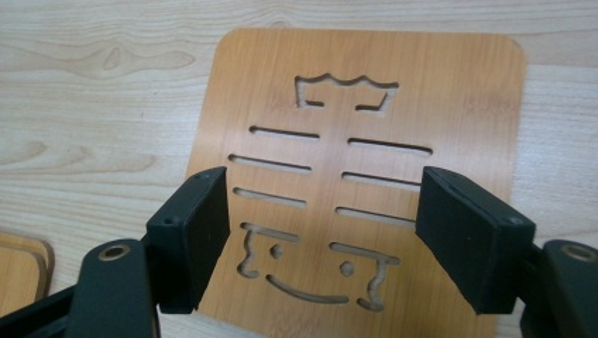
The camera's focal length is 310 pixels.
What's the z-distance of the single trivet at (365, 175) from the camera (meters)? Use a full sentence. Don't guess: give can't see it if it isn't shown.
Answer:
The camera's distance to the single trivet at (365, 175) comes out to 0.133 m.
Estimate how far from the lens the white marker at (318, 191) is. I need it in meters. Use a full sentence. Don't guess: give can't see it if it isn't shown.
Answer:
can't see it
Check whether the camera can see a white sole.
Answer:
no
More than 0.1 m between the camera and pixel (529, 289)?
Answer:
no
